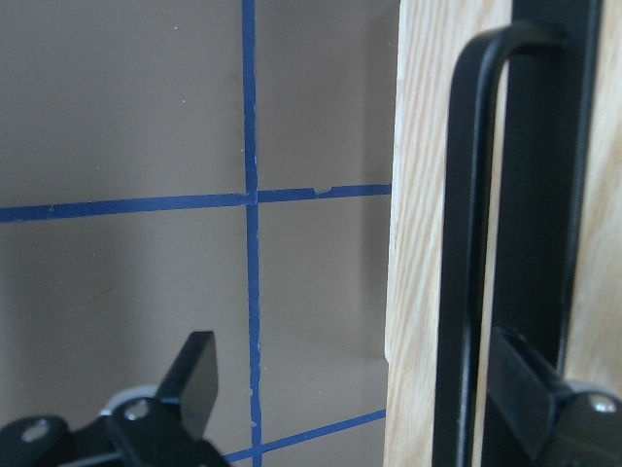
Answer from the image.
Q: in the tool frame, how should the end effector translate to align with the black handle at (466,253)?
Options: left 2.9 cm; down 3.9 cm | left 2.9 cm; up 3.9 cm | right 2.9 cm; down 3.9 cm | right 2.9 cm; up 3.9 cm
right 2.9 cm; up 3.9 cm
